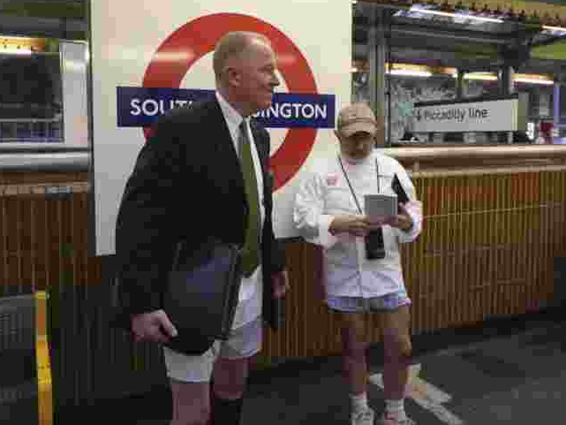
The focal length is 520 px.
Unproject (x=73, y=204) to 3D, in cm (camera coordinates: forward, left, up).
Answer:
(249, 94, 4)

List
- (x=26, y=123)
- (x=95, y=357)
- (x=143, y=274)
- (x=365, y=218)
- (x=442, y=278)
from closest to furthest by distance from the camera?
(x=143, y=274)
(x=365, y=218)
(x=95, y=357)
(x=442, y=278)
(x=26, y=123)

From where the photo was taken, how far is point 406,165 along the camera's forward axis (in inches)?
130

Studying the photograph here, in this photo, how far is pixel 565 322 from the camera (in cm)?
371

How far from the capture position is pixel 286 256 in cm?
288

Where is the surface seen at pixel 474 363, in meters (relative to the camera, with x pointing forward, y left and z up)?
(3.10, -1.16, -0.91)

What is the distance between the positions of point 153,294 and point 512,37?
38.0 feet

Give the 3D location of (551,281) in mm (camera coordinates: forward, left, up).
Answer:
(3735, -2003, -516)

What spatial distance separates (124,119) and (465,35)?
9.83 meters

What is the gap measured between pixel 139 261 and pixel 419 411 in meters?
1.78

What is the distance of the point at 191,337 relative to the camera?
1521mm

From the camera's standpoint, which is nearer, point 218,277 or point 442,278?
point 218,277

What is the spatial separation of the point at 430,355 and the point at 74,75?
4.46 metres

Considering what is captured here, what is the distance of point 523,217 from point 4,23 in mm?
8981

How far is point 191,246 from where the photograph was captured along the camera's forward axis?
154 cm

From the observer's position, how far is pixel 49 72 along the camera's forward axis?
11.3 meters

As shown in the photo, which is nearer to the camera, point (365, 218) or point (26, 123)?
point (365, 218)

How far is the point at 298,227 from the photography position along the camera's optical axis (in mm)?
2226

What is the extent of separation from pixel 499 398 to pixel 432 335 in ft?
2.37

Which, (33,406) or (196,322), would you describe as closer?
(196,322)

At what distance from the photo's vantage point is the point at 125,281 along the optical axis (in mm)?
1469

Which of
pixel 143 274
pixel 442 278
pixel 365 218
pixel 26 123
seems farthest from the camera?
pixel 26 123

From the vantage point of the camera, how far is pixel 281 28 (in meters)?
2.31
